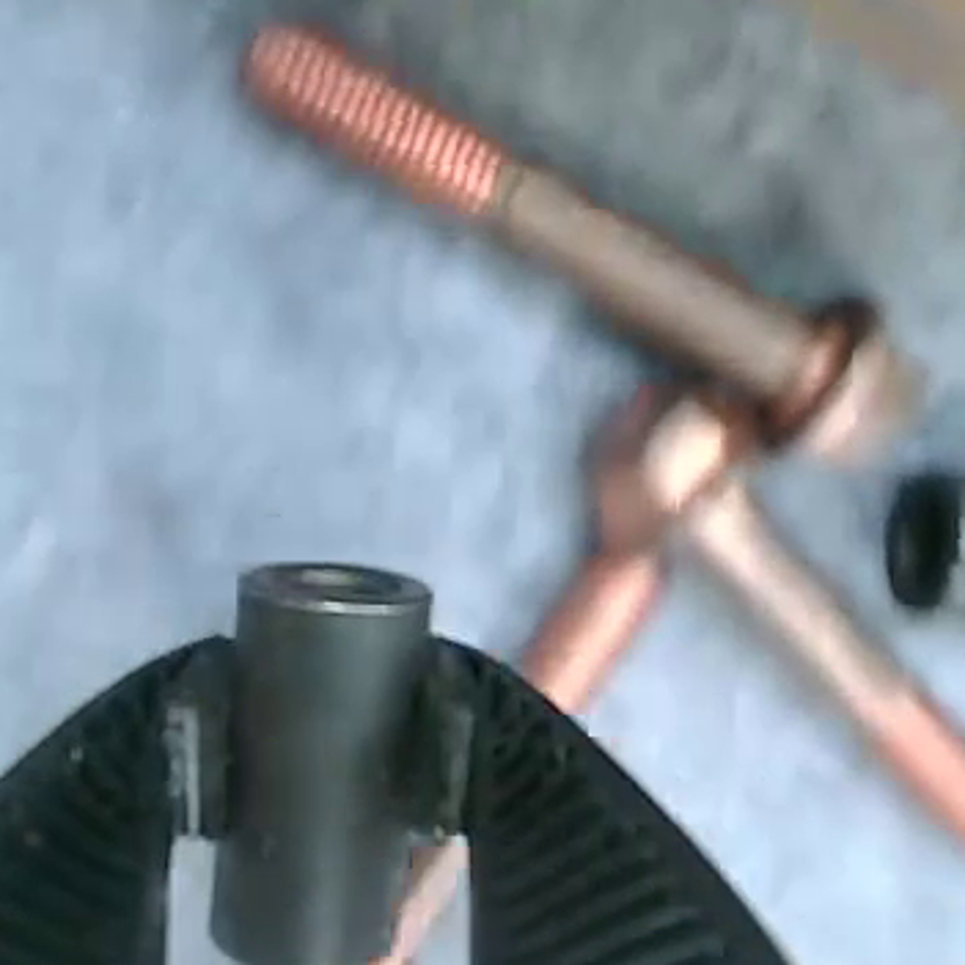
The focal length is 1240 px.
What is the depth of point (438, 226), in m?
0.130
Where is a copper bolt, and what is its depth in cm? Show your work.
Pixel: (837, 389)
Opposite edges: (252, 93), (907, 417)
Size in pixels = sqrt((907 - 252)^2 + (417 - 93)^2) = 731 px
True size ≈ 7.2 cm
Depth = focal length * true size / size in pixels = 1240 * 7.2 / 731 = 12.2 cm
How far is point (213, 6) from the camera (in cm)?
12.3
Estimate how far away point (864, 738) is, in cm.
14.2
